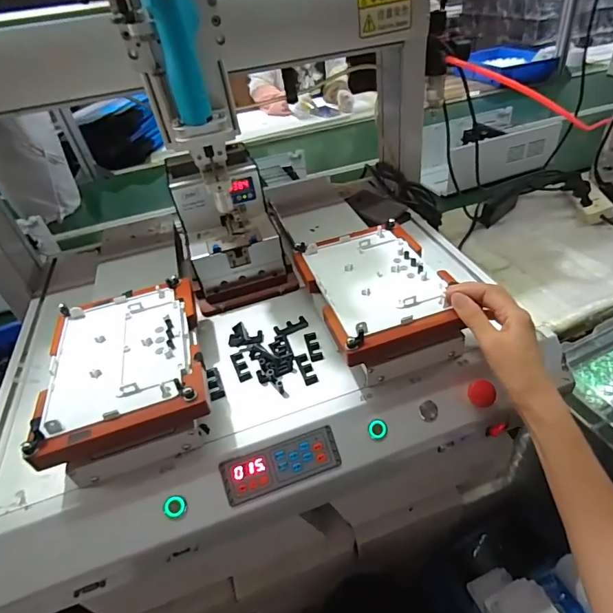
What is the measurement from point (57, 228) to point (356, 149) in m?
1.36

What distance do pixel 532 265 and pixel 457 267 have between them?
0.941 feet

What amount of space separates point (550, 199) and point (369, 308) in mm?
776

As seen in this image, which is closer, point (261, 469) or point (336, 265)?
point (261, 469)

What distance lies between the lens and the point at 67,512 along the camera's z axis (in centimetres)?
40.2

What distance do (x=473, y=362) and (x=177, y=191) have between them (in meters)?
0.45

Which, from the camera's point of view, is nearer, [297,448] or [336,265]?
[297,448]

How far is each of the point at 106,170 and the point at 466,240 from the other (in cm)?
133.5

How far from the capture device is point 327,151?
2.09m

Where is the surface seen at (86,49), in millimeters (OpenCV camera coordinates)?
(-442, -520, 878)

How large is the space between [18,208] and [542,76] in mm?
1988

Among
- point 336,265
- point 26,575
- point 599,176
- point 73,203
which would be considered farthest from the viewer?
point 73,203

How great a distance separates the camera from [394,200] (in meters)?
0.75

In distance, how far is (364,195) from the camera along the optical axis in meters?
0.78

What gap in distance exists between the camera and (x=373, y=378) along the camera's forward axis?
18.04 inches

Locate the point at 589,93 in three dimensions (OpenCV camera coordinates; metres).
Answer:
(1.226, -0.919, 1.729)

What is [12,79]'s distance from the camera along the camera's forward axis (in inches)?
29.85

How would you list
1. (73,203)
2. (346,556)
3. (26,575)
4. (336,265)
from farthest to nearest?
(73,203) → (346,556) → (336,265) → (26,575)

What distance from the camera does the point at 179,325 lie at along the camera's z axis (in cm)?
48.9

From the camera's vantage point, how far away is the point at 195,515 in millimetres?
410

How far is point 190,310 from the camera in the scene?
512mm

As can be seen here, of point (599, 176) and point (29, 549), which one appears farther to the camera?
point (599, 176)

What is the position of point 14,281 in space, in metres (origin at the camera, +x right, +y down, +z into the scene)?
(-0.445, -0.038, 0.669)
